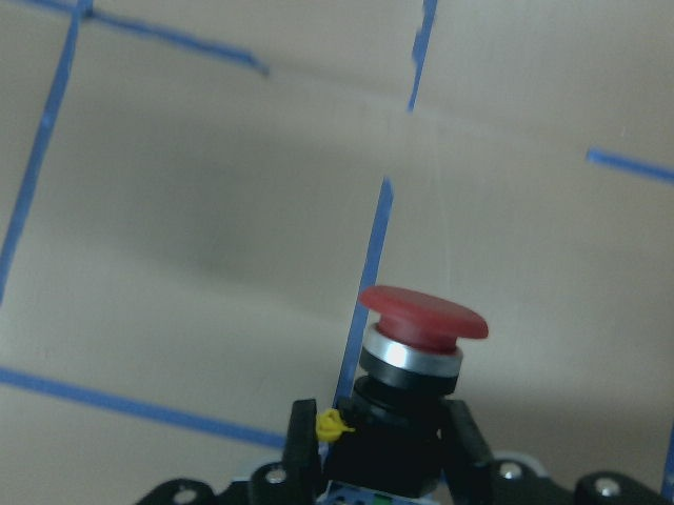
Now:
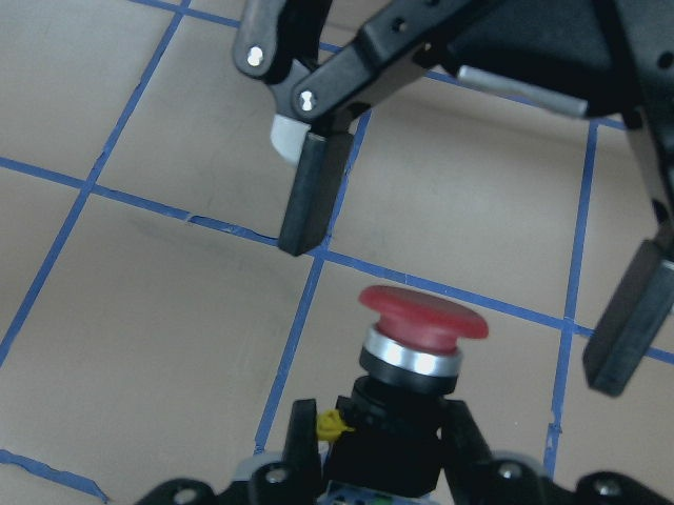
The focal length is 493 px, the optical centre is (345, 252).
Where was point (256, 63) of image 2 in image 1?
moved
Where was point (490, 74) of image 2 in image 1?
moved
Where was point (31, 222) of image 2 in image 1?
out of view
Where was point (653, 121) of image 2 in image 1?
moved
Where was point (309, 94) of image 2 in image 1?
moved
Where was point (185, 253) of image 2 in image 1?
out of view
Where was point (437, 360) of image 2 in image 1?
moved
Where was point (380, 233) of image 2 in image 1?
out of view
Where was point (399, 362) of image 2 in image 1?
moved
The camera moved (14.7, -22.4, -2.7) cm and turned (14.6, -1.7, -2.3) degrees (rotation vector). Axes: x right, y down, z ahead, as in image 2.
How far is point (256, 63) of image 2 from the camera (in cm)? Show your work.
Same point in image 1: it moved, so can't triangulate
Depth by eye ≈ 13.7 cm
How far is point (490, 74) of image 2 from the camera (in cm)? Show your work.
Same point in image 1: it moved, so can't triangulate
Depth by eye ≈ 11.7 cm
